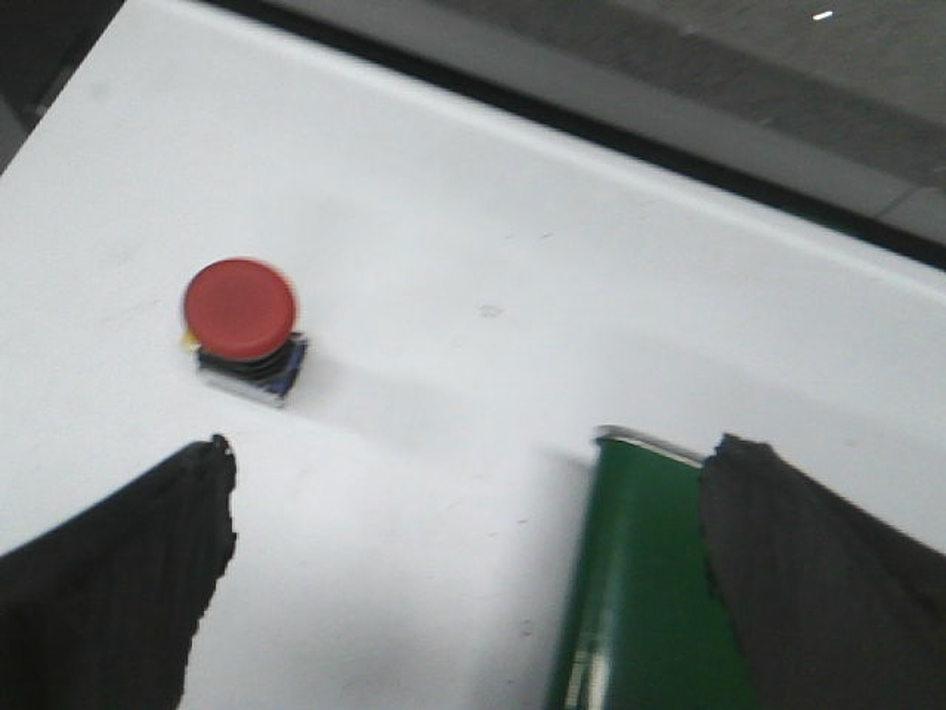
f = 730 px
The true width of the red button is 3.6 centimeters.
